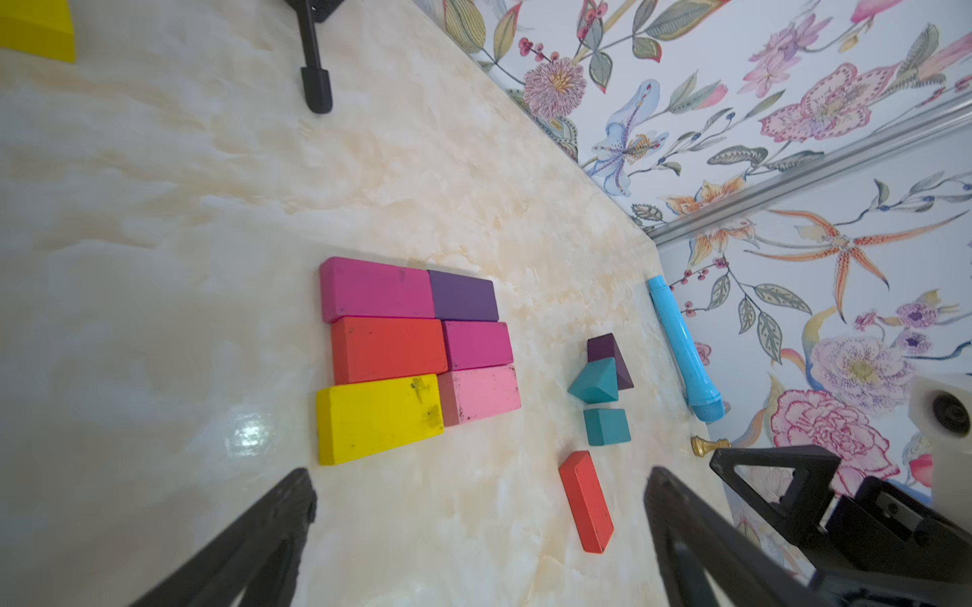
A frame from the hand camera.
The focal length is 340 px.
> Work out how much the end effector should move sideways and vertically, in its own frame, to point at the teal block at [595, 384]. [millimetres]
right: 99 mm, down: 110 mm
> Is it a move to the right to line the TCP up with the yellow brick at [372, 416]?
nope
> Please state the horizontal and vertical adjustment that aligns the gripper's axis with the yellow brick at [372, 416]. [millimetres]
left: 50 mm, down: 29 mm
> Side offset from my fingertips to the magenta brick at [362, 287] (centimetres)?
left: 6.0 cm
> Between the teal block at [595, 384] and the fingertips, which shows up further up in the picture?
the teal block at [595, 384]
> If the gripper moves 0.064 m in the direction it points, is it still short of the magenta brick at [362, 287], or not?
yep
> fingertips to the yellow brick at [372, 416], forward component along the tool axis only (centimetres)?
approx. 5.4 cm
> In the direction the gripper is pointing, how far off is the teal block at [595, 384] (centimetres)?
approx. 16.9 cm
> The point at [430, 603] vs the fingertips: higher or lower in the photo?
lower
